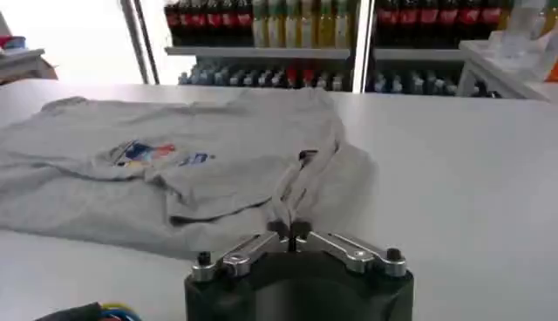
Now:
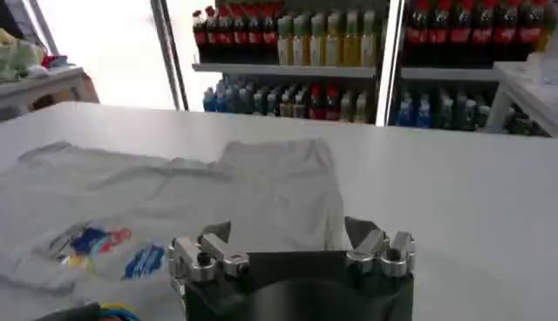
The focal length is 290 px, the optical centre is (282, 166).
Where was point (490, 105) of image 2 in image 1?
[457, 84]
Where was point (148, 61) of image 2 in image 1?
[116, 48]
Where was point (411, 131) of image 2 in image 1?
[389, 97]
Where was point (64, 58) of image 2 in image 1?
[23, 39]
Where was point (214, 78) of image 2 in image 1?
[187, 64]
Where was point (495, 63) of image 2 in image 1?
[461, 42]
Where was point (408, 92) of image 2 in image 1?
[381, 74]
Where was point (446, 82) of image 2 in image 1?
[417, 63]
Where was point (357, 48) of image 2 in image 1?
[332, 29]
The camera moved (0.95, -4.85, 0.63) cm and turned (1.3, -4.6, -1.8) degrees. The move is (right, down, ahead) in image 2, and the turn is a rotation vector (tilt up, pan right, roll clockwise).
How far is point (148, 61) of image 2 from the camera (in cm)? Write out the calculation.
Match in image 1: (116, 48)
Lens distortion: small
Corrected for the turn = (116, 48) rotated by (-1.3, 4.6, 1.8) degrees = (150, 56)
Shift in y = 56 - 61 = -5 px, too small to triangulate
Estimated depth ~ 232.6 cm
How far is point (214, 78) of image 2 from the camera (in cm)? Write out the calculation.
Match in image 1: (187, 64)
Lens distortion: small
Corrected for the turn = (187, 64) rotated by (-1.3, 4.6, 1.8) degrees = (216, 71)
Shift in y = 71 - 78 = -7 px, too small to triangulate
Estimated depth ~ 217.5 cm
